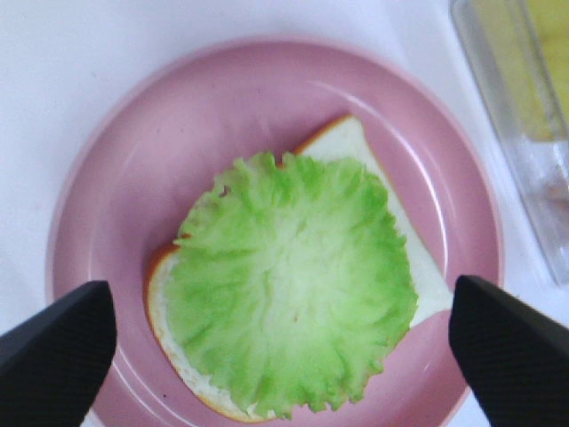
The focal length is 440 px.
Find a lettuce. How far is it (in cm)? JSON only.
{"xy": [291, 297], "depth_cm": 20.2}
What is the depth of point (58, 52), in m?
0.201
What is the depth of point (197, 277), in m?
0.191
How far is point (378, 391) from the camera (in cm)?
23.3
